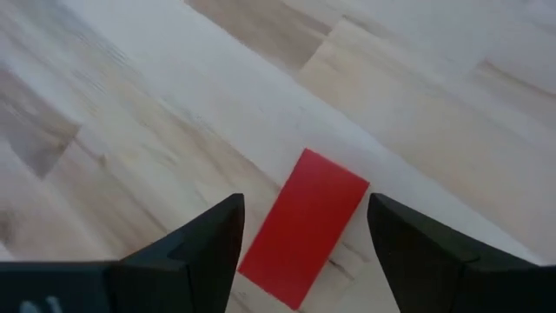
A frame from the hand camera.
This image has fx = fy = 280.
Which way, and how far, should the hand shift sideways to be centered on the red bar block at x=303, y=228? left: 2 mm
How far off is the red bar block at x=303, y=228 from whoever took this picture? roughly 114 mm
